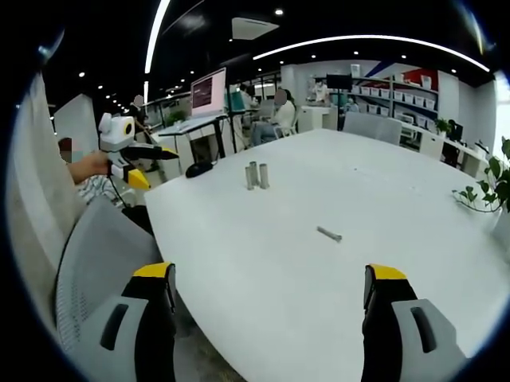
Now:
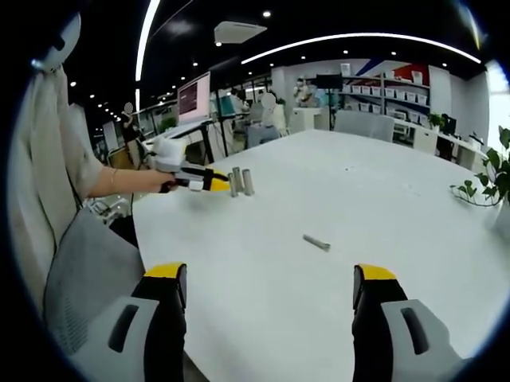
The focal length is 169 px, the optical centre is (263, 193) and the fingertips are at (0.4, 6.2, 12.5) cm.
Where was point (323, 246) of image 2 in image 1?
[336, 237]
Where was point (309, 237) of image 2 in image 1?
[322, 229]
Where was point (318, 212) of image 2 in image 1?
[329, 207]
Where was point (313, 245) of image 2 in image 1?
[326, 236]
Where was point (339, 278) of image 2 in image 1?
[349, 268]
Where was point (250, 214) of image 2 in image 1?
[265, 206]
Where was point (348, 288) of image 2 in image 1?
[359, 287]
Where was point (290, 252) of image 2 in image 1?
[305, 242]
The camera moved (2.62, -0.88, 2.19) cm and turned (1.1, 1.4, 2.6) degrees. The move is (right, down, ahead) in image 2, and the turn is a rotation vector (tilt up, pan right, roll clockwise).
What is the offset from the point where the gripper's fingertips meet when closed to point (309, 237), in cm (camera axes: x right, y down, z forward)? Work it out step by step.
Match in image 1: (322, 229)
Lens distortion: too large to triangulate
Estimated depth ≈ 27.6 cm
Right of the camera ≈ 7.8 cm
Down from the camera ≈ 7.5 cm
From the fingertips = (right, down, depth) − fingertips = (7.8, 7.5, 27.6) − (0.4, 6.2, 12.5) = (7.4, 1.3, 15.1) cm
Would closing now pinch that exact spot? no
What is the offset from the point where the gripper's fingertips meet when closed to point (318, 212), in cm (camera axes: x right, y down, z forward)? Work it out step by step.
Match in image 1: (329, 207)
Lens distortion: small
Corrected for the turn = (329, 207) rotated by (-1.1, -1.4, -2.6) degrees = (325, 207)
Disparity in x = 325 − 318 = 7 px, too small to triangulate
Estimated depth ≈ 33.4 cm
Right of the camera ≈ 11.2 cm
Down from the camera ≈ 3.9 cm
From the fingertips = (right, down, depth) − fingertips = (11.2, 3.9, 33.4) − (0.4, 6.2, 12.5) = (10.8, -2.3, 20.9) cm
Would closing now pinch that exact spot? no
